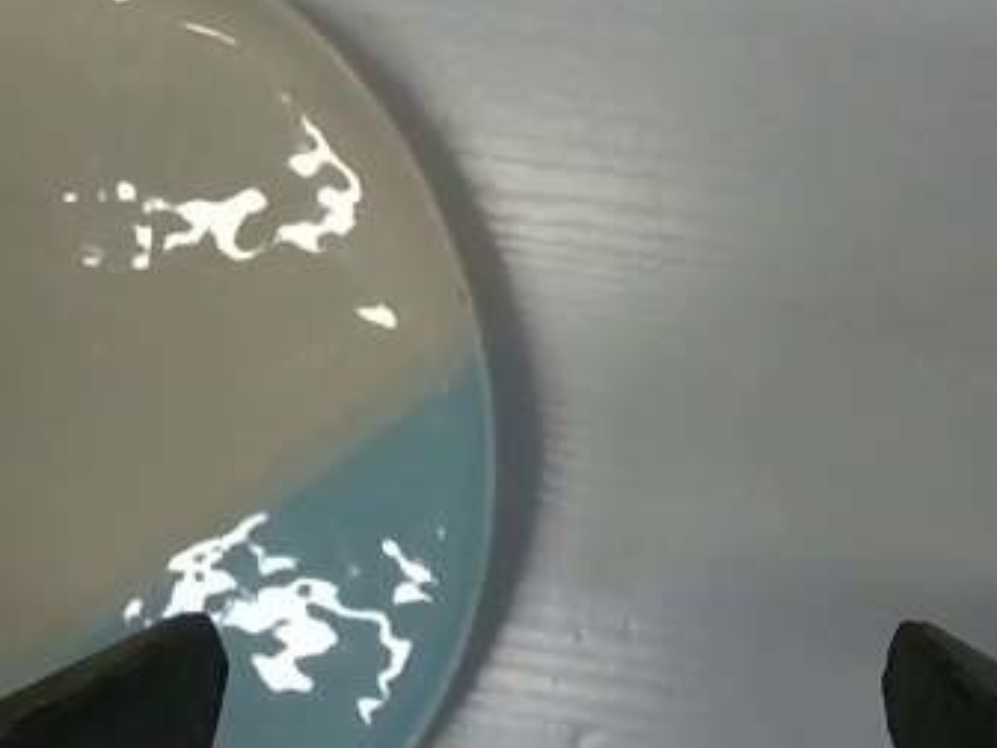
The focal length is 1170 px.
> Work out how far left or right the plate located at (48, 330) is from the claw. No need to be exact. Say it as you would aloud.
Eleven centimetres to the left
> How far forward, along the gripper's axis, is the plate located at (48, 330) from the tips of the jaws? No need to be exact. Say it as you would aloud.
Ten centimetres
